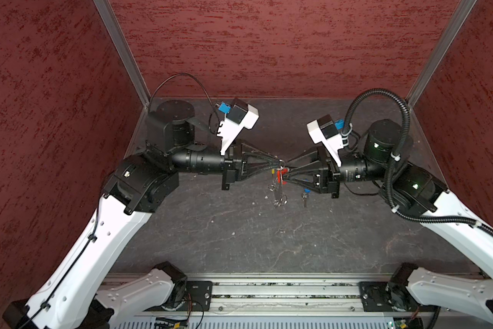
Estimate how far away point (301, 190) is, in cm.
95.7
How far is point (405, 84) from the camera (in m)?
1.209
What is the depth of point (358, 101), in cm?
43.1
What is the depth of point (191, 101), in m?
1.225
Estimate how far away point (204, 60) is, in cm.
110.8
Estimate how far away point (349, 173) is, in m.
0.514
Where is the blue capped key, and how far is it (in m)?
(306, 191), 0.951 m
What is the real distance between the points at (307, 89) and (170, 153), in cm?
89.2
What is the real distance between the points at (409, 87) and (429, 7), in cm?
37.3
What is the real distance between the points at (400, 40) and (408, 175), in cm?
73.4
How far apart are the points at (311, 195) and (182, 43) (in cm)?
73.2
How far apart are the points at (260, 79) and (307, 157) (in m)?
0.700
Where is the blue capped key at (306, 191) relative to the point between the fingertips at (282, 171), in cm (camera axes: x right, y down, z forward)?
10.6, 13.5, 40.7
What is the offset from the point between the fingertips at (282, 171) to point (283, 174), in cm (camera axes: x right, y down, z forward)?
0.1, 0.4, -1.3
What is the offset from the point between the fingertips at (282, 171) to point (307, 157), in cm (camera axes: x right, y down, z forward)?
5.0, -2.9, 0.0
